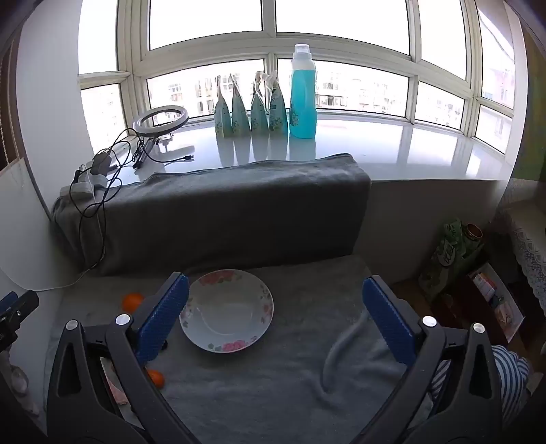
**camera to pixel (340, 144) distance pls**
0.583 meters

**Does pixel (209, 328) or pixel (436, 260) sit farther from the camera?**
Pixel (436, 260)

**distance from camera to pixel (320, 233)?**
0.442 meters

